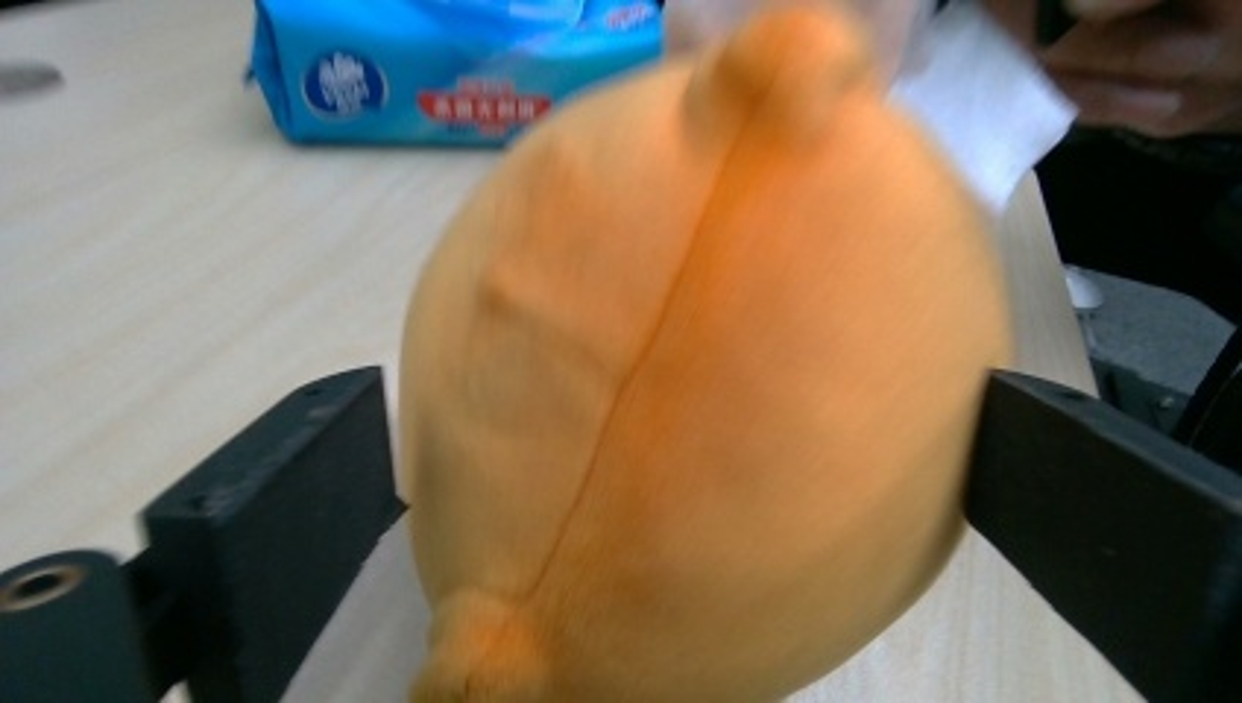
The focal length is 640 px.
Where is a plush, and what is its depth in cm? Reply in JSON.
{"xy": [710, 320], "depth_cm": 7.3}
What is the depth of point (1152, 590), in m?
0.064
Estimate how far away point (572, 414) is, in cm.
7.4
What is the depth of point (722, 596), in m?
0.073
